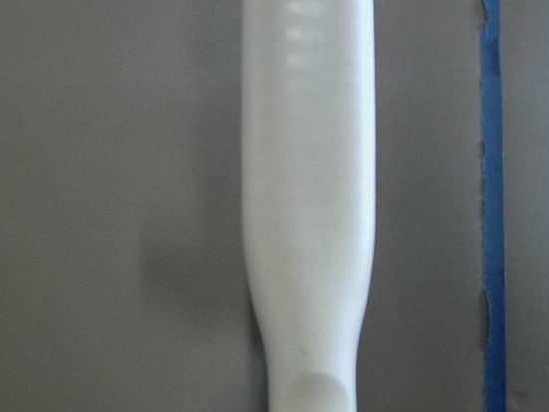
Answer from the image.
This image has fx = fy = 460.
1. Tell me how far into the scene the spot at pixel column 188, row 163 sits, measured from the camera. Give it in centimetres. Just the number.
23.1
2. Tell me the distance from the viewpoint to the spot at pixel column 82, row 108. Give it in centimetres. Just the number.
23.4
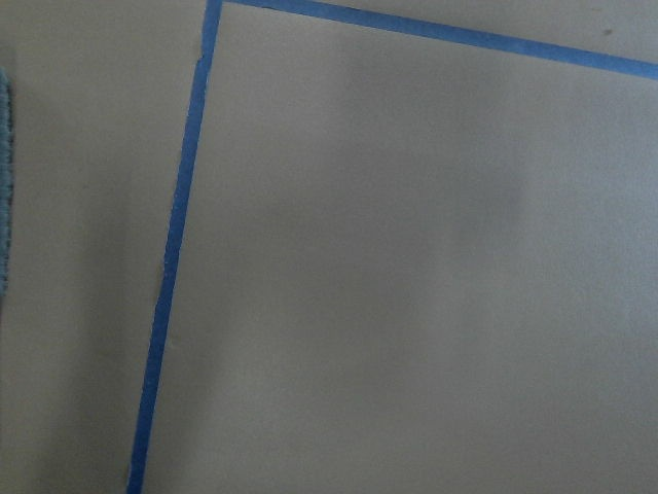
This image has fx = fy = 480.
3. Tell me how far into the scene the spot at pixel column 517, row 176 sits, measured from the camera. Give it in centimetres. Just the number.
31.6
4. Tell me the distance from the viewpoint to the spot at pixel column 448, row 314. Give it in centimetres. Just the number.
31.7
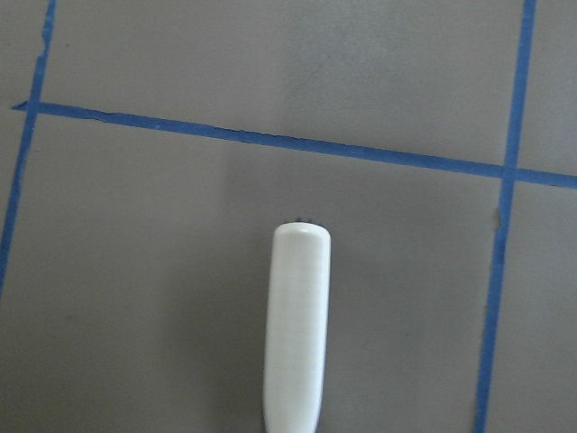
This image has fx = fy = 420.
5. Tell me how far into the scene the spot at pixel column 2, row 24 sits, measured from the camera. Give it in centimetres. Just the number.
36.9
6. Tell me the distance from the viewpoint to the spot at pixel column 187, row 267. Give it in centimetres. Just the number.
34.5
